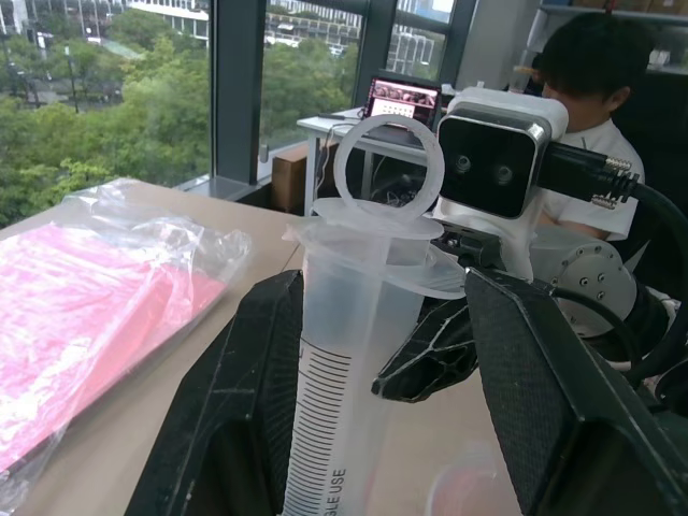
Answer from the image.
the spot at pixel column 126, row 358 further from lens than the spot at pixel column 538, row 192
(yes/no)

Yes.

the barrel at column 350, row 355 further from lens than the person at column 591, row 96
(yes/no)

No.

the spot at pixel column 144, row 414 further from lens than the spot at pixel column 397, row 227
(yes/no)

Yes.

